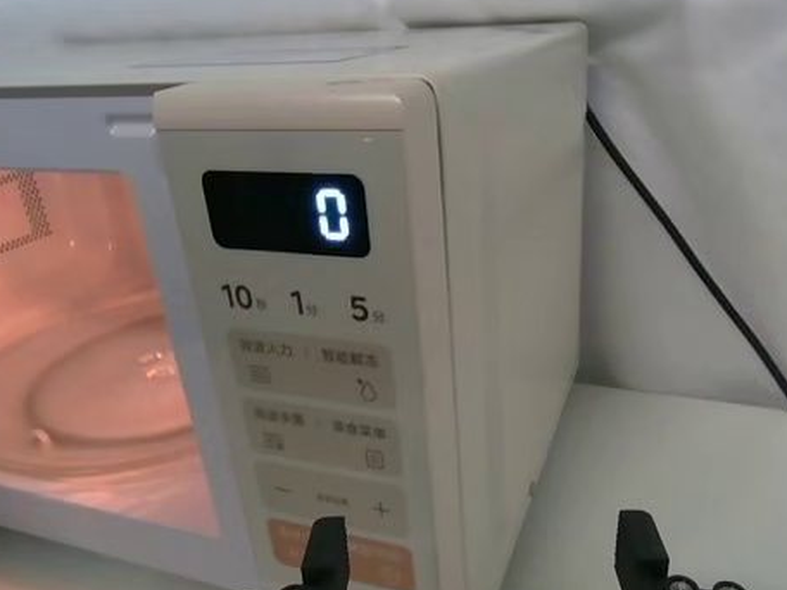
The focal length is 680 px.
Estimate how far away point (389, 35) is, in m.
0.416
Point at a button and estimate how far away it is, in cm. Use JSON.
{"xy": [306, 494], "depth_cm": 24.0}
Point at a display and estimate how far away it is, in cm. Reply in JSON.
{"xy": [261, 211], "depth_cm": 19.6}
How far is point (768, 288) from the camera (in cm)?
44.4
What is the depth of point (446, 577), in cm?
24.1
